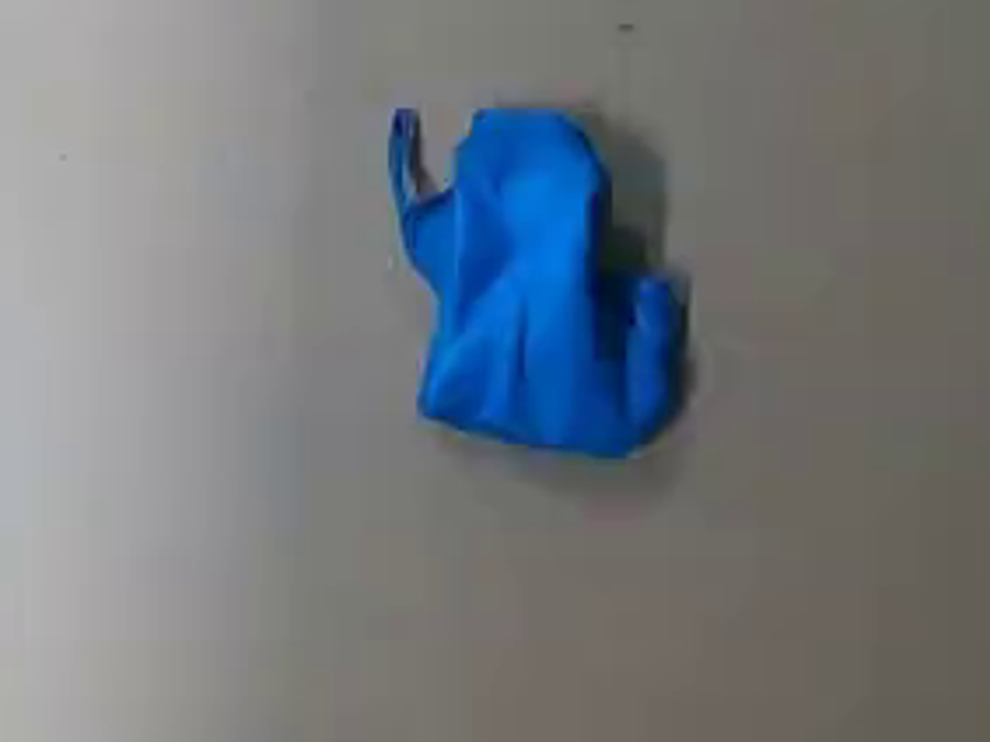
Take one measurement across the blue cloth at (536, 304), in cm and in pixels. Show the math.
True size ≈ 14.8 cm
Edge pixels: (536, 110), (536, 446)
Size in the image = 446 − 110 = 336 px
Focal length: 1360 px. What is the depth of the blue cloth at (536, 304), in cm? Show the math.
Distance from the camera = focal length × true size ÷ size in the image = 1360 × 14.8 ÷ 336 = 59.9 cm
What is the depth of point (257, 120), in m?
0.621
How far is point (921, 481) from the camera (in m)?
0.619
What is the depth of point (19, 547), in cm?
65.9
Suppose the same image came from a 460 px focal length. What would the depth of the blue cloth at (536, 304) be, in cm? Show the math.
Distance from the camera = focal length × true size ÷ size in the image = 460 × 14.8 ÷ 336 = 20.3 cm
